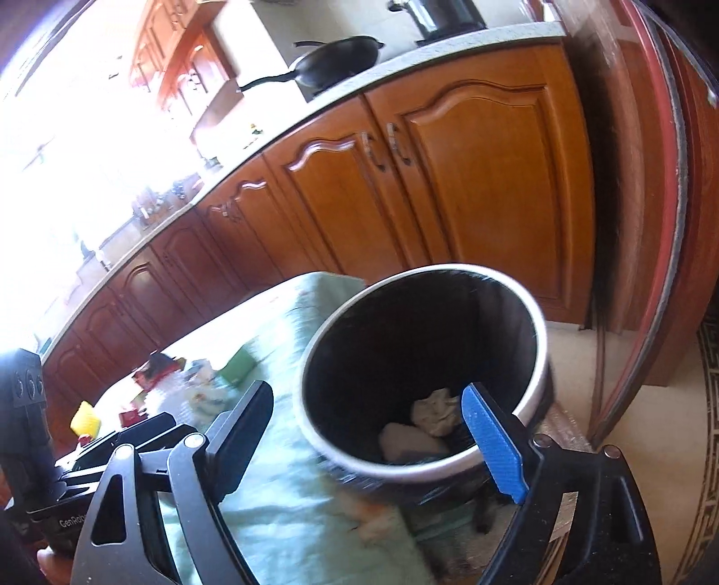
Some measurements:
Kindly provide the distance between the point at (347, 544) and the point at (180, 363). Measure in centimeters. Roughly is fine.
Answer:
Roughly 31cm
What's the camera's distance to the point at (347, 544) (centimeters)? Roughly is fine.
Answer:
Roughly 13cm
distance from camera to the point at (249, 254) (centimeters)? Roughly is fine.
Answer:
Roughly 138cm
The point at (330, 488) from the point at (160, 291), distance (centimeters)? Roughly is fine.
Answer:
Roughly 165cm
